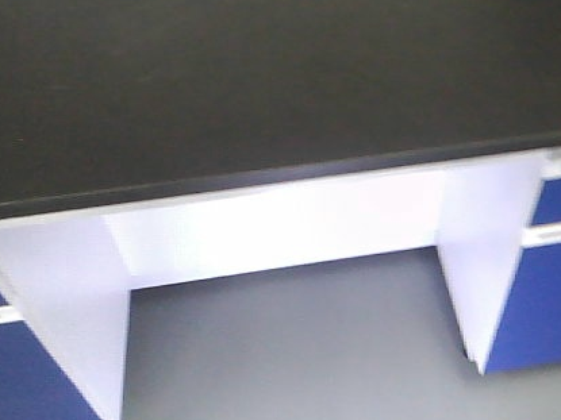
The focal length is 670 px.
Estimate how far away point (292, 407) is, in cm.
132.7
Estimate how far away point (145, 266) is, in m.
1.379
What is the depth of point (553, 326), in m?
1.091
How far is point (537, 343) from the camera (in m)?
1.137
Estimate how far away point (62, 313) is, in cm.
92.4
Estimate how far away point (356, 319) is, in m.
1.452
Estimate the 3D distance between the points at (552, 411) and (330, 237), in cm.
57.0
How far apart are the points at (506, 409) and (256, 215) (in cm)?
62.9
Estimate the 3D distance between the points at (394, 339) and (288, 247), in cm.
29.8
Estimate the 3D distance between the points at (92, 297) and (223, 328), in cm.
40.6
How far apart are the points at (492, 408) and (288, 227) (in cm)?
54.7
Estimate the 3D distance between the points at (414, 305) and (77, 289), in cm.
71.7
